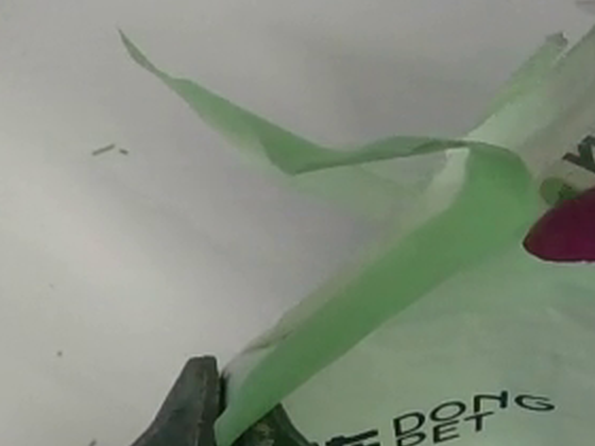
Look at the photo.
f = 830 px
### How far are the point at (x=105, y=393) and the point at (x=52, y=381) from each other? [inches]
roughly 1.4 inches

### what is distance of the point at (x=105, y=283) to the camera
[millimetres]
roughly 470 millimetres

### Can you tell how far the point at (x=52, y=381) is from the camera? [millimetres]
roughly 467 millimetres

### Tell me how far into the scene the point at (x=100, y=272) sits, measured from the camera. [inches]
roughly 18.6 inches

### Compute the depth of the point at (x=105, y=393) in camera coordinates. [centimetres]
roughly 45.5 centimetres

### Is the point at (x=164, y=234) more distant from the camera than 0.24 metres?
yes

